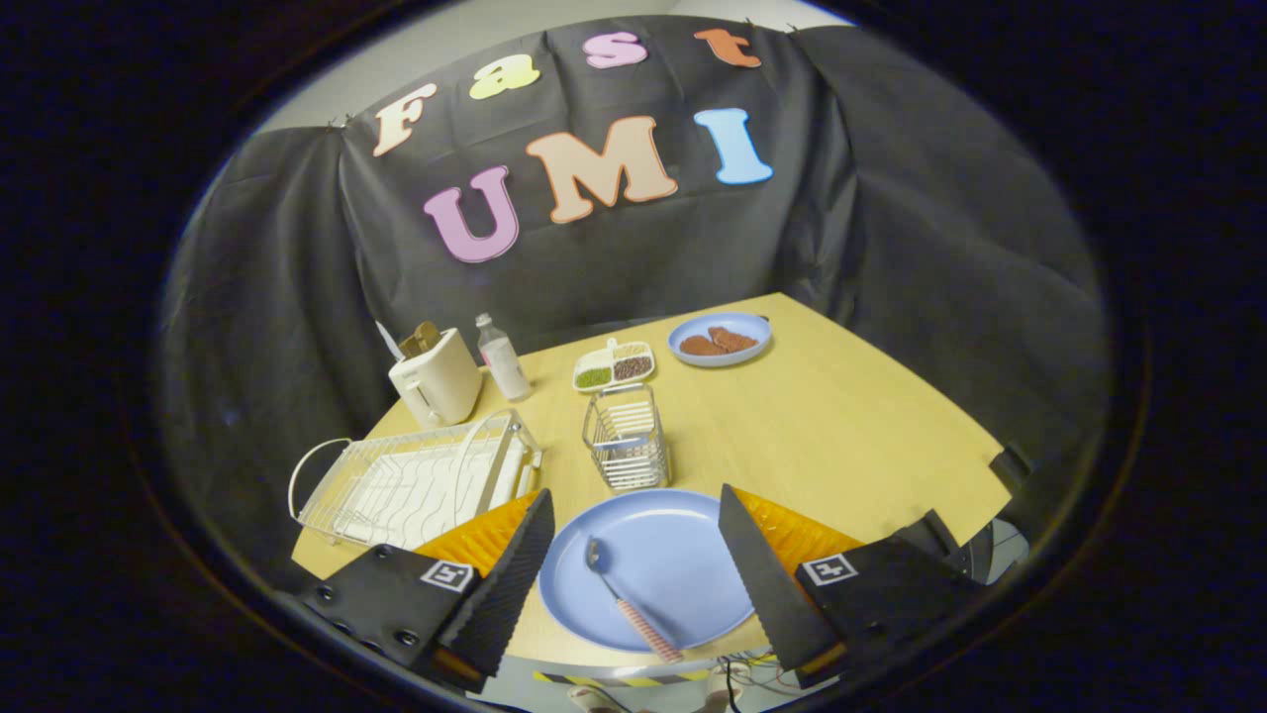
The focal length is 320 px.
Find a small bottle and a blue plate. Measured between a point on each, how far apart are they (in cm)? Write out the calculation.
Small bottle: pixel (499, 355), depth: about 58.0 cm
Blue plate: pixel (740, 323), depth: about 64.5 cm
Offset in the image plane: about 48.4 cm
Depth offset = 64.5 - 58.0 = 6.5 cm
Straight-line distance = sqrt(offset in the image plane^2 + depth offset^2) = sqrt(48.4^2 + 6.5^2) = 48.8 cm
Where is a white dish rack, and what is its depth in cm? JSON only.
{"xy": [407, 483], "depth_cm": 42.8}
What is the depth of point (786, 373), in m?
0.485
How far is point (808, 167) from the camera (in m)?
0.664
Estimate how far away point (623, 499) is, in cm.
31.7
